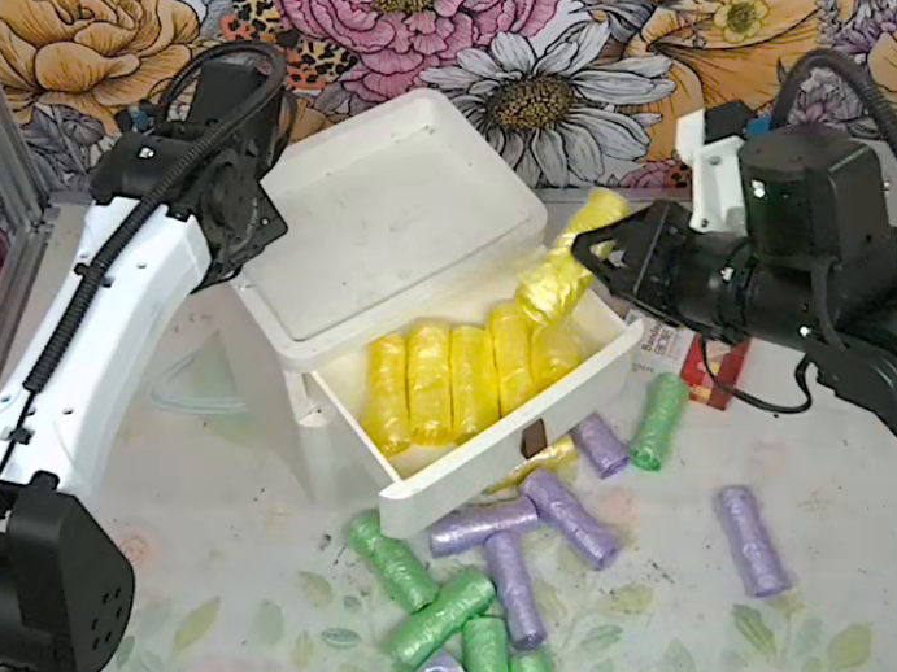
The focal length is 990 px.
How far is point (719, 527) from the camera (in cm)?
95.9
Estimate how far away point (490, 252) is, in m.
0.849
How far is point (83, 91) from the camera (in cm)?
115.3
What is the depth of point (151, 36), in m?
1.102
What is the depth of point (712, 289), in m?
0.584
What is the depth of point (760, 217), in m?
0.527
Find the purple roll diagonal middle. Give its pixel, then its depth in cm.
(600, 545), 92.1 cm
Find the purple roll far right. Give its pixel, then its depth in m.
(766, 574), 0.908 m
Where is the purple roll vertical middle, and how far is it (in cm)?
(505, 559), 90.7 cm
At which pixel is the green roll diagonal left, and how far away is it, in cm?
(465, 600), 87.7 cm
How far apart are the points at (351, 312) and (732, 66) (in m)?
0.588
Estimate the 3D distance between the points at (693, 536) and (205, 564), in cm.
46.8
